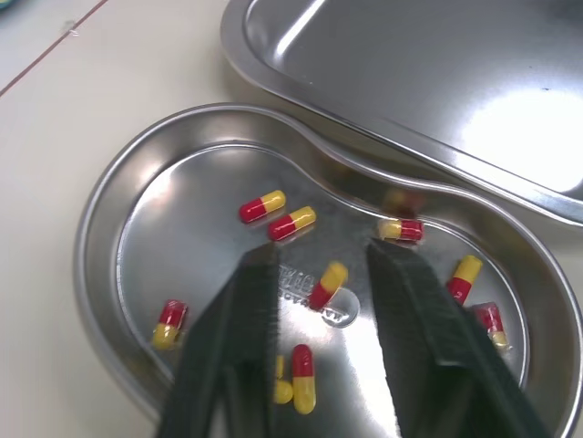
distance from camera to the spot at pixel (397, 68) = 18.4 centimetres
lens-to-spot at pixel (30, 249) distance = 14.5 centimetres
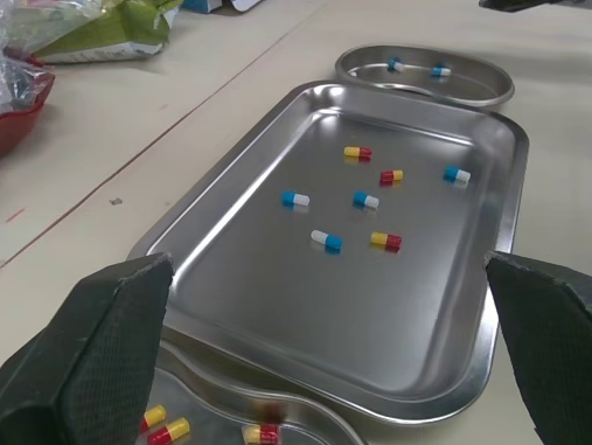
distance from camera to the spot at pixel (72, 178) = 37.1 centimetres
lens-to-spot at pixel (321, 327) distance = 26.6 centimetres
